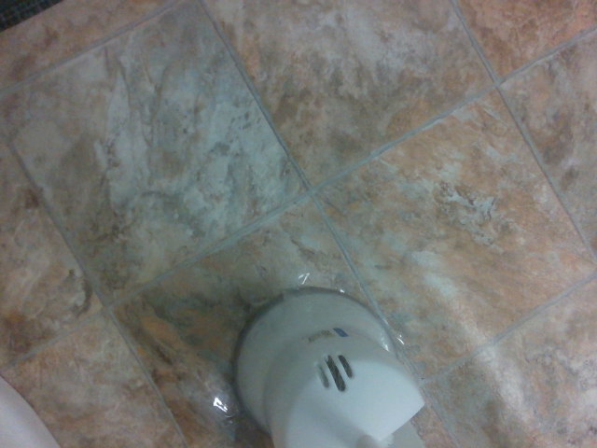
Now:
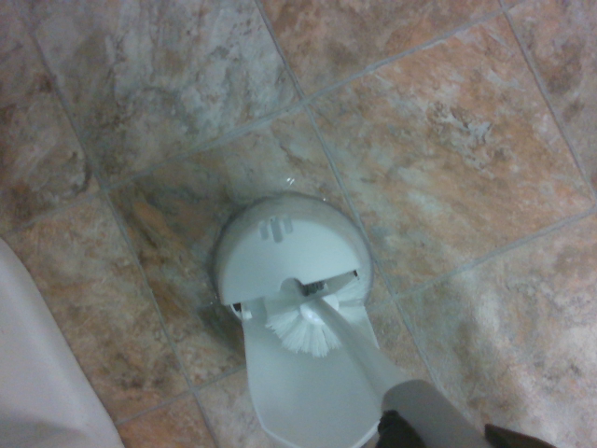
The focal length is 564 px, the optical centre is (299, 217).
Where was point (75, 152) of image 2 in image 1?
[71, 270]
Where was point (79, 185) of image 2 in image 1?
[80, 305]
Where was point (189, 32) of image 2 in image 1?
[186, 130]
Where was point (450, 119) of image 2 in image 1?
[455, 197]
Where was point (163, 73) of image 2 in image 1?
[162, 175]
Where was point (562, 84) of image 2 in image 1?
[556, 154]
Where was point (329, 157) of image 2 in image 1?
[343, 247]
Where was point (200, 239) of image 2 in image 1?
[217, 347]
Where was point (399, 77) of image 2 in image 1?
[403, 161]
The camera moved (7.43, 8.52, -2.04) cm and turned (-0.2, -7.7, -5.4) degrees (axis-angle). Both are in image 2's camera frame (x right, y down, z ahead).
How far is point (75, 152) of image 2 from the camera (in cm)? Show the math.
Same point in image 1: (71, 270)
Lens distortion: small
Corrected for the turn = (71, 270) rotated by (0.2, 7.7, 5.4) degrees = (151, 248)
Parallax in y = 248 − 152 = 96 px
Pixels from centre = 248 − 217 = 31 px
Depth = (focal length × move down − pixels from centre × move ahead) ÷ parallax = (564 × 8.52 − 31 × (-2.04)) ÷ 96 = (4805.28 − (-63.24)) ÷ 96 = 4868.52 ÷ 96 = 50.7 cm
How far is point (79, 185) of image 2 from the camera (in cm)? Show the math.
Same point in image 1: (80, 305)
Lens distortion: small
Corrected for the turn = (80, 305) rotated by (0.2, 7.7, 5.4) degrees = (157, 283)
Parallax in y = 283 − 185 = 98 px
Pixels from centre = 283 − 217 = 66 px
Depth = (focal length × move down − pixels from centre × move ahead) ÷ parallax = (564 × 8.52 − 66 × (-2.04)) ÷ 98 = (4805.28 − (-134.64)) ÷ 98 = 4939.92 ÷ 98 = 50.4 cm
